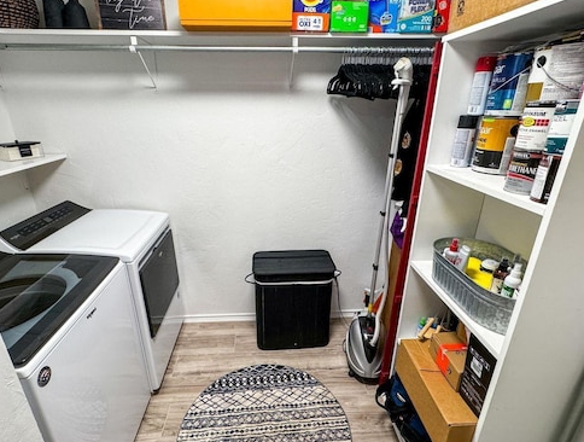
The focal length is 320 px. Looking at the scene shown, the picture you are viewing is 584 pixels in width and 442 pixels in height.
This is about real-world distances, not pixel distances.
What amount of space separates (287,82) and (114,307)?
143 centimetres

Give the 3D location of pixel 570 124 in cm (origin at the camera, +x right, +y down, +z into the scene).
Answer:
(60, -21, 72)

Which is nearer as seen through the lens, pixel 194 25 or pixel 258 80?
pixel 194 25

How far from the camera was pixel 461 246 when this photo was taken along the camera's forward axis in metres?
1.18

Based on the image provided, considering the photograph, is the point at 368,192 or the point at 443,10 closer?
the point at 443,10

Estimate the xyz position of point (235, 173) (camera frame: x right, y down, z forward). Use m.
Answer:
(-0.35, -0.29, 1.98)

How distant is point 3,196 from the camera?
67.1 inches

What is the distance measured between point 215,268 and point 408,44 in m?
1.75

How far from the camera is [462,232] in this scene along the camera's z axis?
1.35 metres

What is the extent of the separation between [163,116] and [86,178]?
0.62 metres

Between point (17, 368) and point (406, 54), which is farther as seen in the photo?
point (406, 54)

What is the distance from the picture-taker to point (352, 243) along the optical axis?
7.24 ft

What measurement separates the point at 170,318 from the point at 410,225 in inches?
58.8

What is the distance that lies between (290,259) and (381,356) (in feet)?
2.55

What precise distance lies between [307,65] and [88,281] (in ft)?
4.95

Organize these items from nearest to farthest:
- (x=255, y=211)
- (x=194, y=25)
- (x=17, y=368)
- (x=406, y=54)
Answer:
(x=17, y=368) < (x=194, y=25) < (x=406, y=54) < (x=255, y=211)

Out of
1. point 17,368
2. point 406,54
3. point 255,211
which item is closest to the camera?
point 17,368

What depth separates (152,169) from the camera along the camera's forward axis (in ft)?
6.33

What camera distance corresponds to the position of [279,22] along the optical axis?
1.40m

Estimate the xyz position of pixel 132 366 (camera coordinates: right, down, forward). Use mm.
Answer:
(-745, 678, 1448)

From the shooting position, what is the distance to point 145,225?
1.73 m

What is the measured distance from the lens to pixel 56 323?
951 mm

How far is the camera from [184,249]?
2130 millimetres
